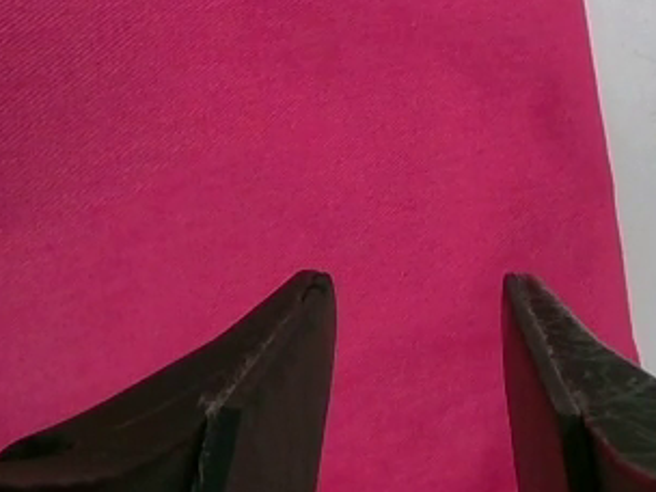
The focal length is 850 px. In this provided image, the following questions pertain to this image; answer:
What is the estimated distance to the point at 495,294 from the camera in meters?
0.320

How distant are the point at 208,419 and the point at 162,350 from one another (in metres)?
0.207

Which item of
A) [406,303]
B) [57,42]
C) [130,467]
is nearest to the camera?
[130,467]

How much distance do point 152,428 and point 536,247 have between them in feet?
0.854

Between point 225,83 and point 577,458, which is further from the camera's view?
point 225,83

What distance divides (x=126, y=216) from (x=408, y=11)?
0.396 feet

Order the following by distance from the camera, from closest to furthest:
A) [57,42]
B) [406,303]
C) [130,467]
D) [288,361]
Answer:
[130,467]
[288,361]
[57,42]
[406,303]

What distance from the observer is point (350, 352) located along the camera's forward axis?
0.305m

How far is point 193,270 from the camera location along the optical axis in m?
0.289

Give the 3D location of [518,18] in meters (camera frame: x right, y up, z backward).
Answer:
(0.073, 0.087, -0.313)

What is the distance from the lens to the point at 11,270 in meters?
0.274

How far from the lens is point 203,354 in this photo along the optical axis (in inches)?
4.23

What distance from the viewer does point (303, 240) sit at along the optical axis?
299 millimetres

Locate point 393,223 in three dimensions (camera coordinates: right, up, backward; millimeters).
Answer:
(25, 8, -308)

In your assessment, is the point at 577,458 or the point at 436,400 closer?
the point at 577,458

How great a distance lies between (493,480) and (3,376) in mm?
168

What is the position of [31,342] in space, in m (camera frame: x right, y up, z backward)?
(-0.091, -0.029, -0.278)

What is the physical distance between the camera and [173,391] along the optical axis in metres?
0.095

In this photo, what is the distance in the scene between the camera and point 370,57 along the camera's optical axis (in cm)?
29.9

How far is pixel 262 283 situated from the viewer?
0.296 meters

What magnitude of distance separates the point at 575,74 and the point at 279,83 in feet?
0.395

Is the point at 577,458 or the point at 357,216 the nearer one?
the point at 577,458

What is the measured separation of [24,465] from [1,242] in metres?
0.214
